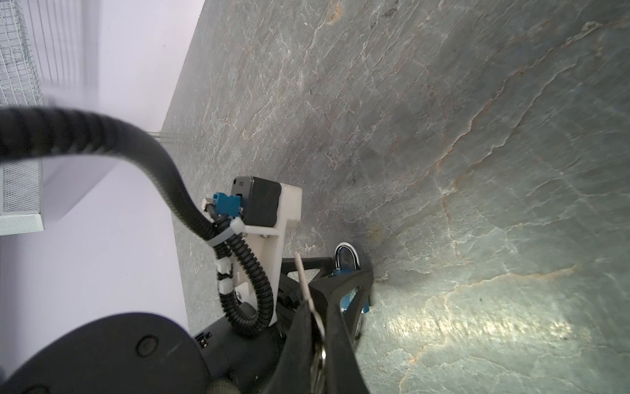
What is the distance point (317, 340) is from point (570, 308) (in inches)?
6.30

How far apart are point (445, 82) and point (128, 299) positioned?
917 mm

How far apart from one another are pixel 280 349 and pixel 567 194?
19.4 centimetres

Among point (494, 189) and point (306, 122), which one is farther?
point (306, 122)

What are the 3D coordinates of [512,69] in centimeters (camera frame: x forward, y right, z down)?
(14.5, 12.4, -7.5)

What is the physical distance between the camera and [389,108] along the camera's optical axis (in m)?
0.206

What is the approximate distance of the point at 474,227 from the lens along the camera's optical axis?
0.169 m

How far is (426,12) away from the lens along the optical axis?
0.579 ft

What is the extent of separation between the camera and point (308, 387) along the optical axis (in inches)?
2.41

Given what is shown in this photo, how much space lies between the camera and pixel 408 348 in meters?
0.217

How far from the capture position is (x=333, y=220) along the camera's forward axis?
267 millimetres

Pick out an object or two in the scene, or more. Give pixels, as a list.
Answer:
- padlock [347,298]
- silver key [303,280]

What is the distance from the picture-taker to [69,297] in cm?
65.1

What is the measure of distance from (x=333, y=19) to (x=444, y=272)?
0.249 m

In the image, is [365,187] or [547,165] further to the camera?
[365,187]

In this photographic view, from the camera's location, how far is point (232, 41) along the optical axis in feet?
1.328

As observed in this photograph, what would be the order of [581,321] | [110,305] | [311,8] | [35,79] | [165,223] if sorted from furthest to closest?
[165,223] > [110,305] > [35,79] > [311,8] > [581,321]

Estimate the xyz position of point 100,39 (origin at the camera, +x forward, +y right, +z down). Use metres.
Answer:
(0.531, -0.494, -0.339)
